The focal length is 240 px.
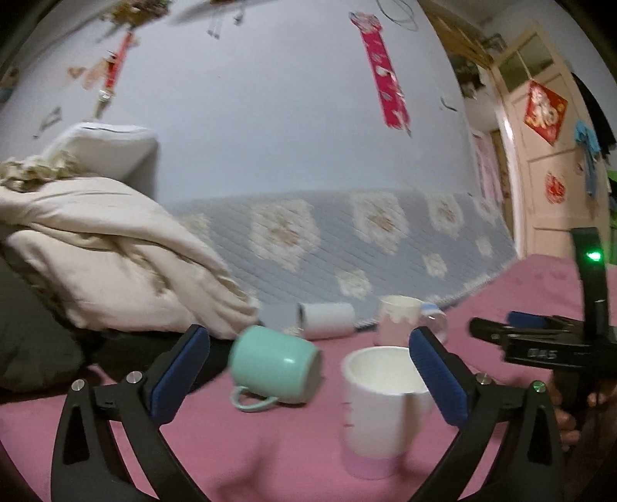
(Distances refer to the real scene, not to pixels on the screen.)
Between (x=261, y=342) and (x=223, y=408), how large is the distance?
102mm

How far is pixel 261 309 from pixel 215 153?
0.51 m

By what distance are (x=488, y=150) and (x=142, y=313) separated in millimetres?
3797

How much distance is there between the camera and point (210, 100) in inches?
25.27

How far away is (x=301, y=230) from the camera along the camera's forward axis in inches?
25.13

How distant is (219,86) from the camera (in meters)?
0.64

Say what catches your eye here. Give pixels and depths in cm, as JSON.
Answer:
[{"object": "mint green mug", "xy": [276, 366], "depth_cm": 24.0}]

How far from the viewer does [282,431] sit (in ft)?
0.66

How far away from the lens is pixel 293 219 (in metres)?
0.64

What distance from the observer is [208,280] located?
0.37m

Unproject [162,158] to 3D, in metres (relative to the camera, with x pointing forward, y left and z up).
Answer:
(0.630, 0.477, 0.329)

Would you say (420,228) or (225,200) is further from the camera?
(420,228)

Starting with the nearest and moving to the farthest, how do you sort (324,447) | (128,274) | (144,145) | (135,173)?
(324,447)
(128,274)
(144,145)
(135,173)

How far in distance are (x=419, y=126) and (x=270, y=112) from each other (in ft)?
1.99

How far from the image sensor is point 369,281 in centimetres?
62.9

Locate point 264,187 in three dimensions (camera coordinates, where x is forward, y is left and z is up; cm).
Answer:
(70.7, 13.1, 21.8)

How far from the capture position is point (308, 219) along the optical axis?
0.65 meters

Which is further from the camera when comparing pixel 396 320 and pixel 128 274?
pixel 396 320
